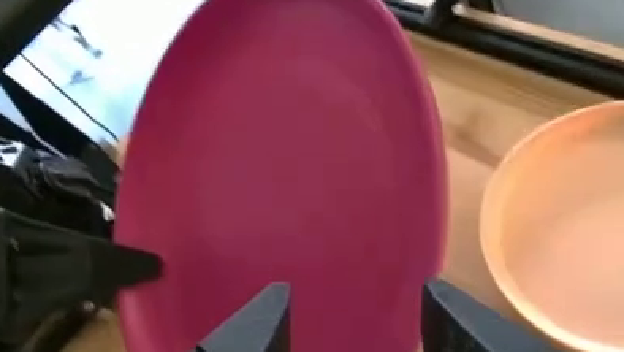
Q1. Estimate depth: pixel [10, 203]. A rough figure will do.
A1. About 40 centimeters.

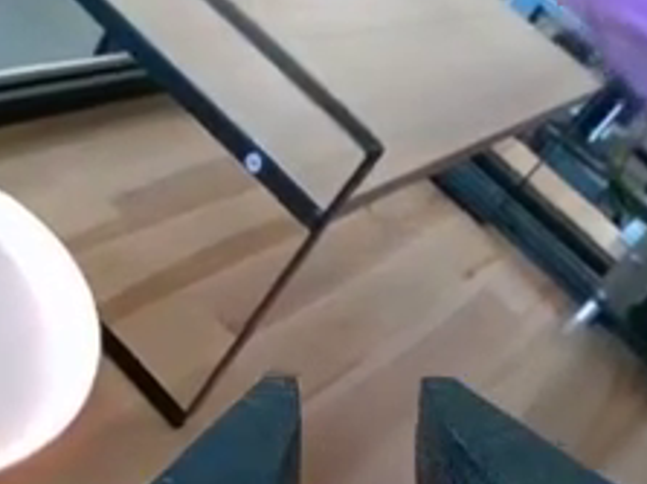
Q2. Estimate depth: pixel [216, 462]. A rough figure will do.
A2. About 8 centimeters.

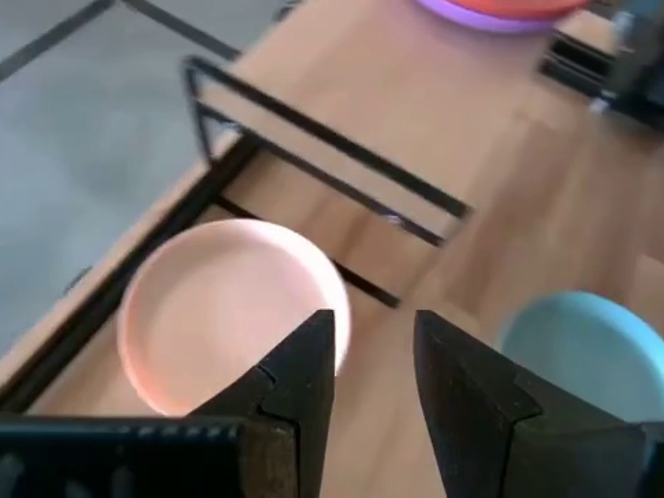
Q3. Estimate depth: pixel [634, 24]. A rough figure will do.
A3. About 56 centimeters.

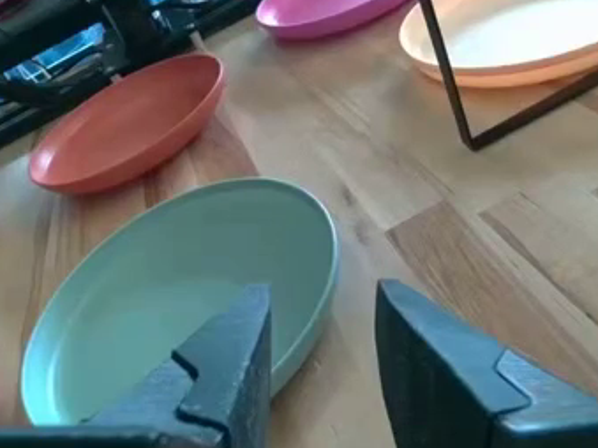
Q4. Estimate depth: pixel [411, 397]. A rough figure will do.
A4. About 8 centimeters.

